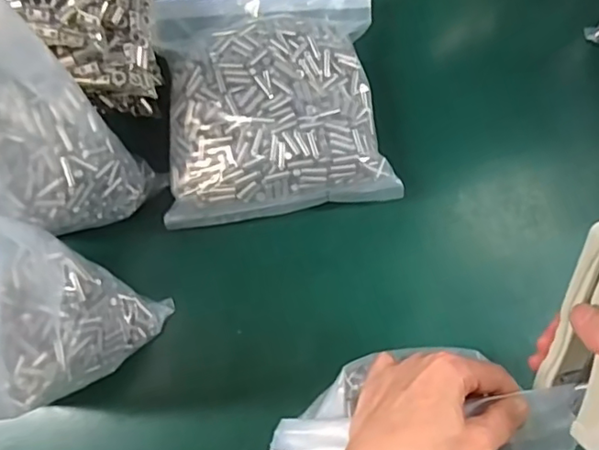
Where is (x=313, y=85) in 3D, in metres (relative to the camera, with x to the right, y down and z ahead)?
(0.011, -0.110, 0.472)

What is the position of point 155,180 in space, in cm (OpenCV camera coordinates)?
(-11.9, -3.7, 49.6)

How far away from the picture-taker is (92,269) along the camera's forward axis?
0.436 metres

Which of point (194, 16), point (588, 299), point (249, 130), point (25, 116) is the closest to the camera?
point (588, 299)

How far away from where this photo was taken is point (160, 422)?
46.5cm

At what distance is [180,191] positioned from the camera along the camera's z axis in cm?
46.2

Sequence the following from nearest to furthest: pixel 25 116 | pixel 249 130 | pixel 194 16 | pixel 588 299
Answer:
pixel 588 299 < pixel 25 116 < pixel 249 130 < pixel 194 16

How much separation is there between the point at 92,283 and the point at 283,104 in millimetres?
191

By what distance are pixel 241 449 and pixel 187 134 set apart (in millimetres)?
251

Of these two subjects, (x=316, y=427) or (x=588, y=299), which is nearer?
(x=588, y=299)

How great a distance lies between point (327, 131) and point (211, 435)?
0.834ft

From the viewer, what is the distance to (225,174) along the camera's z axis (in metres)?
0.455

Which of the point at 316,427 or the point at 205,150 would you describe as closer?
the point at 316,427

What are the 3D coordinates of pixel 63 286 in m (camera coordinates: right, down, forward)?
(-0.152, 0.039, 0.386)

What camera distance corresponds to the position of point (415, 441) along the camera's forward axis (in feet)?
0.921

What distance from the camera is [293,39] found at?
18.78 inches

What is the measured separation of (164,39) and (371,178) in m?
0.215

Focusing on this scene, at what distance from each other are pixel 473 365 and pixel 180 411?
0.824 ft

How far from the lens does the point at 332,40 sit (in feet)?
1.582

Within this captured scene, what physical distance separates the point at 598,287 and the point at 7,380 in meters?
0.346

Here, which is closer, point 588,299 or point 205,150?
point 588,299

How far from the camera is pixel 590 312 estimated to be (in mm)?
290

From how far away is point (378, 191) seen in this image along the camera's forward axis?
0.473 metres
